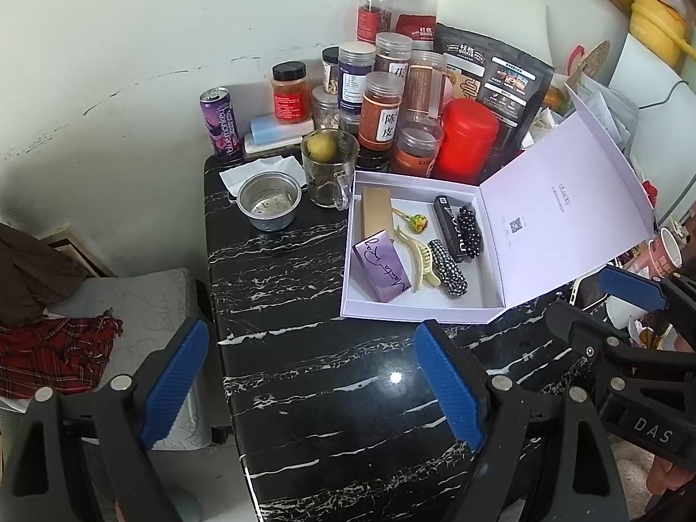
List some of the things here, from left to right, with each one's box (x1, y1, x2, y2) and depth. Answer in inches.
purple drink can: [200, 87, 242, 161], 18.9 in
metal bowl: [237, 171, 302, 232], 20.1 in
clear spice jar: [271, 61, 312, 124], 19.5 in
glass mug: [302, 129, 359, 211], 20.6 in
clear spice jar: [312, 85, 339, 130], 20.6 in
clear spice jar: [322, 46, 339, 95], 18.0 in
clear spice jar: [337, 42, 376, 115], 15.3 in
purple box: [353, 230, 411, 303], 15.5 in
clear spice jar: [358, 72, 405, 151], 15.3 in
brown cardboard box: [361, 187, 394, 240], 17.2 in
clear spice jar: [374, 32, 413, 79], 14.9 in
clear spice jar: [390, 113, 443, 177], 17.3 in
clear spice jar: [402, 50, 446, 118], 15.1 in
red plastic container: [433, 98, 499, 184], 16.1 in
black food pouch: [434, 23, 554, 183], 15.5 in

